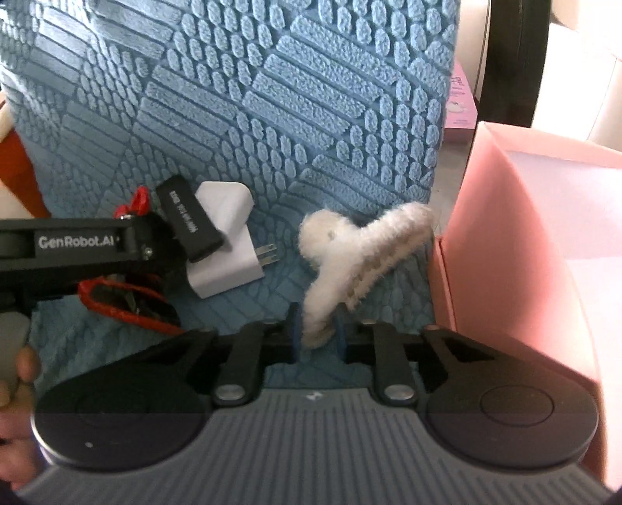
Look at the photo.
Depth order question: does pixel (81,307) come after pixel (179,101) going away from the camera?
Yes.
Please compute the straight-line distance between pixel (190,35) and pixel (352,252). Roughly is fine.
16 cm.
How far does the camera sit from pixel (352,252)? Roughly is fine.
16 cm.
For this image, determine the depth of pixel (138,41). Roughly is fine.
13 cm.
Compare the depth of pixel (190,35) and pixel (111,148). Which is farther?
Pixel (111,148).
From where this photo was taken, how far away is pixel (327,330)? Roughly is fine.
14 cm.
